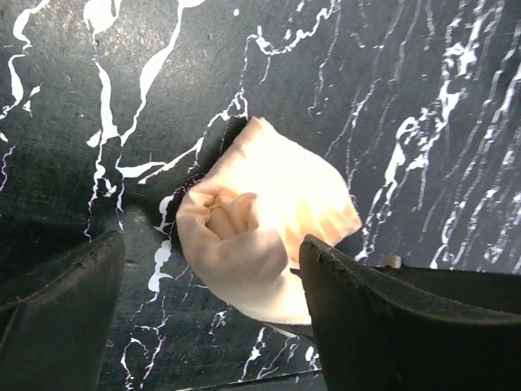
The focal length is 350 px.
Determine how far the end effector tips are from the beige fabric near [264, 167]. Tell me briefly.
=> The beige fabric near [264, 167] sits 0.048 metres from the gripper's fingertips.
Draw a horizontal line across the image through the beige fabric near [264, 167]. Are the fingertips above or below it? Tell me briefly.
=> The fingertips appear below the beige fabric near [264, 167] in the image.
